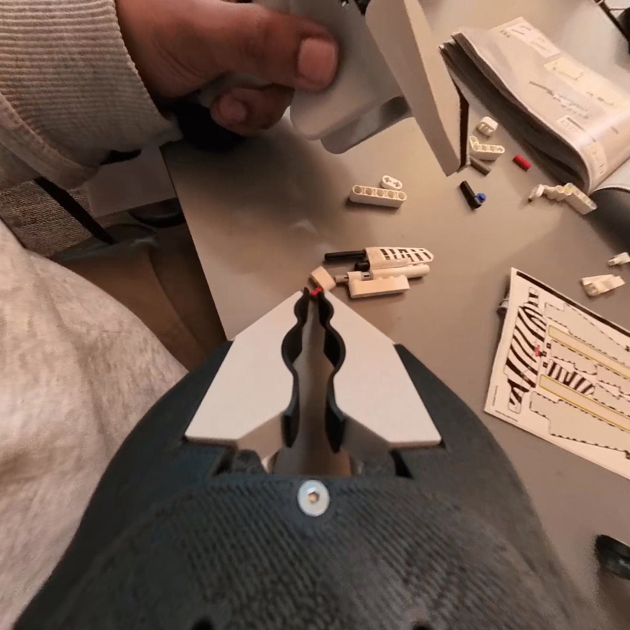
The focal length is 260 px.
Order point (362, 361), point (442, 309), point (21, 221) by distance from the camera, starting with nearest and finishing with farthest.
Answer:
point (362, 361) → point (442, 309) → point (21, 221)

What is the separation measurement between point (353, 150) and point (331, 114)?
0.091 m

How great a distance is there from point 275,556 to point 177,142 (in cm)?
21.1

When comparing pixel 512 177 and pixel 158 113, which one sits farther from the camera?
pixel 512 177

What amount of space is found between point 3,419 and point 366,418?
0.106 m

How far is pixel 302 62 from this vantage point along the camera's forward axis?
0.341 ft

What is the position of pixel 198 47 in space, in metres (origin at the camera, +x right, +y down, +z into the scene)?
(-0.049, -0.112, 0.111)

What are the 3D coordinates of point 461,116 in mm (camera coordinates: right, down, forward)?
(59, -80, 106)

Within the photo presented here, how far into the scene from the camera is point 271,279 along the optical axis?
15.6 cm

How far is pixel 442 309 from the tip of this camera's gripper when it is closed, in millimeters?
87

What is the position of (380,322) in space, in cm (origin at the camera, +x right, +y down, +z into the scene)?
(4.0, 0.4, 16.2)

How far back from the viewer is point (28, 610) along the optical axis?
4.1cm

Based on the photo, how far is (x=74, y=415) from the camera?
9.1 cm

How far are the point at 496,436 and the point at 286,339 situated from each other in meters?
0.147

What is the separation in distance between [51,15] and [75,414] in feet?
0.531

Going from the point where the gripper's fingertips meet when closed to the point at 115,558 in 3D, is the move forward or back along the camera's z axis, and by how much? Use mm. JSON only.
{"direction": "back", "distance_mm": 110}

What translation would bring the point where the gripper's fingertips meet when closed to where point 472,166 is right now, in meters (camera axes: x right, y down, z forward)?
(0.130, -0.108, 0.065)

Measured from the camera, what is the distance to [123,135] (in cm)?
14.9

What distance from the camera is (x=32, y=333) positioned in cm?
9.0

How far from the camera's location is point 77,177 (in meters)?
0.172

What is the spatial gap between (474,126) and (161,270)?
0.984ft

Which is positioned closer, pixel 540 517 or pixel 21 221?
pixel 540 517

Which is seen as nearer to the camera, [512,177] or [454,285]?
[454,285]

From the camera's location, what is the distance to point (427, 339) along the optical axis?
0.543 ft

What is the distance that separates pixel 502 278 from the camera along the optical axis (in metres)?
0.191

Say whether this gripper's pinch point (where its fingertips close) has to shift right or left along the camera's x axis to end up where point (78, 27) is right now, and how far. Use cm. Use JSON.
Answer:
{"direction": "left", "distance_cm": 9.9}

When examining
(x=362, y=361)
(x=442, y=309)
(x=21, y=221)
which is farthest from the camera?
(x=21, y=221)
